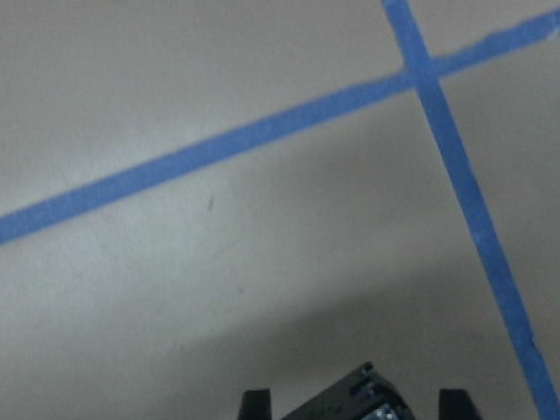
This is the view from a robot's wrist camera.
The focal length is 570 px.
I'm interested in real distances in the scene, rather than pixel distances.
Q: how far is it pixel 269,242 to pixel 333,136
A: ~0.049 metres
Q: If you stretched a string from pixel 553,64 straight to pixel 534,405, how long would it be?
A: ~0.143 metres
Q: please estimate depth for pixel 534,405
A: ~0.235 metres
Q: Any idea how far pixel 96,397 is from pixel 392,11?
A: ~0.192 metres
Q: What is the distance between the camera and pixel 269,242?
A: ~0.226 metres
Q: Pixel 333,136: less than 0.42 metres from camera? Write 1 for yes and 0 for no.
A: 1
